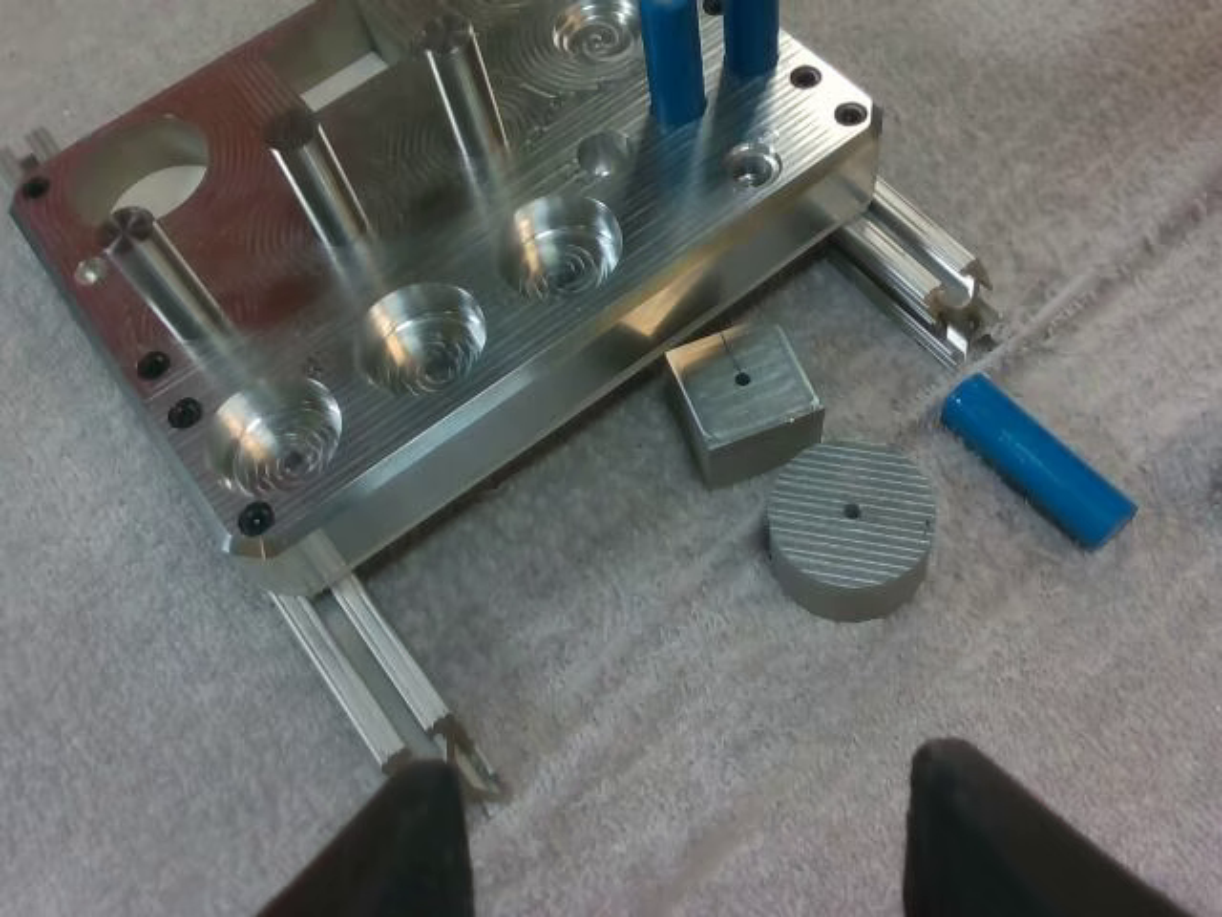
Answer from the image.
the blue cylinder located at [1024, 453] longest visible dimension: 7 centimeters
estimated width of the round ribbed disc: 5 centimeters
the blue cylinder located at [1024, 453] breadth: 2 centimeters
